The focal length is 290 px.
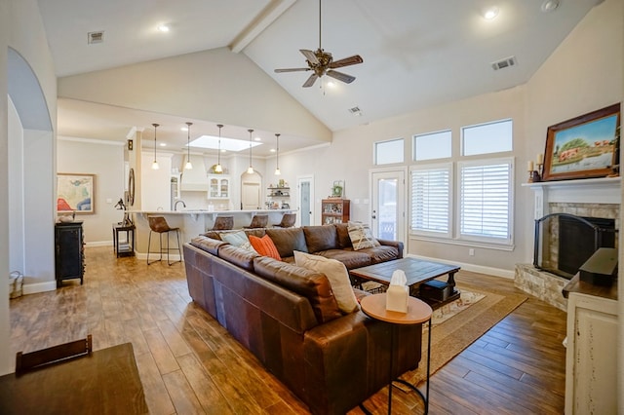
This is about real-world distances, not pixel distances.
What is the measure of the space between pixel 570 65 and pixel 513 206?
2140mm

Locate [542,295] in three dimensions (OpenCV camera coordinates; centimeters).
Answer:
(305, 117, 388)

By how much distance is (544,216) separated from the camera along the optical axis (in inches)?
167

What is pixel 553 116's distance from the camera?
4191mm

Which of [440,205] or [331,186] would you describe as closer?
[440,205]

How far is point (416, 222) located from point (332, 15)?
13.9 ft

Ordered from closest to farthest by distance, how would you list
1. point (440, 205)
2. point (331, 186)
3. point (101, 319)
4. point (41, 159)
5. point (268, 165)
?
point (101, 319), point (41, 159), point (440, 205), point (331, 186), point (268, 165)

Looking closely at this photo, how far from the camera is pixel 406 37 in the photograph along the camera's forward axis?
15.3 ft

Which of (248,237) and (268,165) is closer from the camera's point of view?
(248,237)

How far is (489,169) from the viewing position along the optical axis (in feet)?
17.1

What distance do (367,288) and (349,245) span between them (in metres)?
0.97

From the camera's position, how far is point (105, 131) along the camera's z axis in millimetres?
6816

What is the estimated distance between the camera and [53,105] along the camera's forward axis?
13.7 ft

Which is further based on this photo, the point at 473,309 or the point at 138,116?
the point at 138,116

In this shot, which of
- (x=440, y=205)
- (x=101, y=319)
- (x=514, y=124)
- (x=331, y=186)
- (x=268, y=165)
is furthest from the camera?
(x=268, y=165)

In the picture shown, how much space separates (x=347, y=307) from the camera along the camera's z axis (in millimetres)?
1994

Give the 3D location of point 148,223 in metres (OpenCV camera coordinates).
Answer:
(-3.49, 0.34, 6.26)

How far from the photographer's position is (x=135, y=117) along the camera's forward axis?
562 centimetres

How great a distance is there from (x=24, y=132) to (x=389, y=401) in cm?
547

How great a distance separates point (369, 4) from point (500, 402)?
4946 millimetres

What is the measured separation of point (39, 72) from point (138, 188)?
3.70m

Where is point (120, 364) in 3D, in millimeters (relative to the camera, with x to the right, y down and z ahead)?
(-744, 612, 1140)

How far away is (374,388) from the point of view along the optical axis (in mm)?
1950
